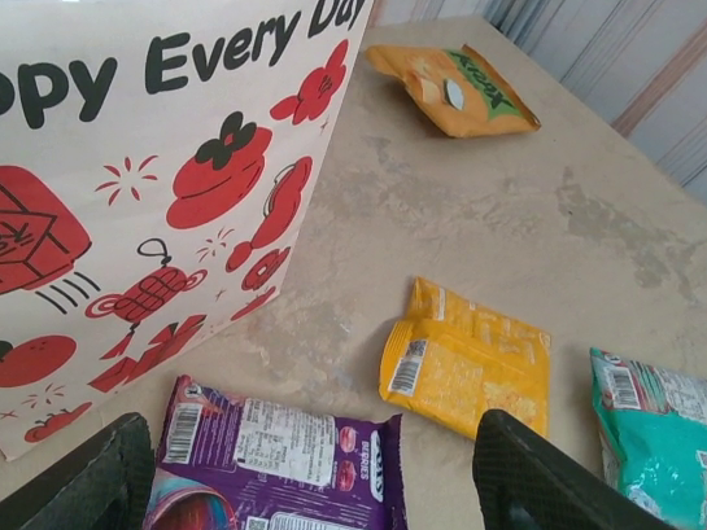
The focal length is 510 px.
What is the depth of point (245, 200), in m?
0.24
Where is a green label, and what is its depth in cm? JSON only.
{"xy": [500, 105], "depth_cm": 60.3}
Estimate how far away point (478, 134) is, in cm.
57.1
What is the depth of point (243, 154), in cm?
20.9
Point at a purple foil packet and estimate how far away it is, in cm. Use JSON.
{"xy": [269, 487], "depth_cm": 28.5}
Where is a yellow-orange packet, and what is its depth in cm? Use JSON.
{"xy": [459, 360], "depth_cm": 37.1}
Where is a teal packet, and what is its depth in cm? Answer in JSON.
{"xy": [662, 416], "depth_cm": 37.2}
